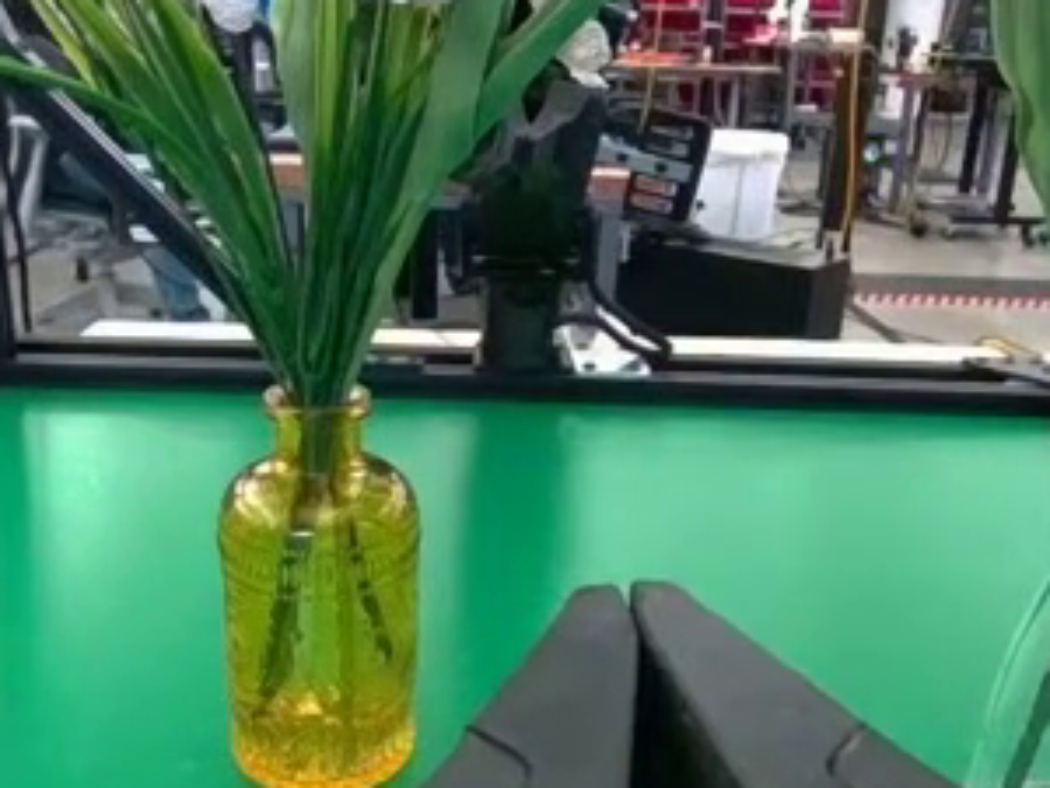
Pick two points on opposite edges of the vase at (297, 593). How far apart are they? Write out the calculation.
Real span: about 5.8 cm
Edge pixels: (225, 593), (414, 593)
Apparent span = 414 - 225 = 189 px
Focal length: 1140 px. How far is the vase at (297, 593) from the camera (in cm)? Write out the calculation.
Depth = focal length * real span / apparent span = 1140 * 5.8 / 189 = 35.0 cm
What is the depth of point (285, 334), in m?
0.322
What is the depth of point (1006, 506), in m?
0.652
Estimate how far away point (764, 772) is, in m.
0.069
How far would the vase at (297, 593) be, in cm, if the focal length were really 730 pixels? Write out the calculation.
Depth = focal length * real span / apparent span = 730 * 5.8 / 189 = 22.4 cm
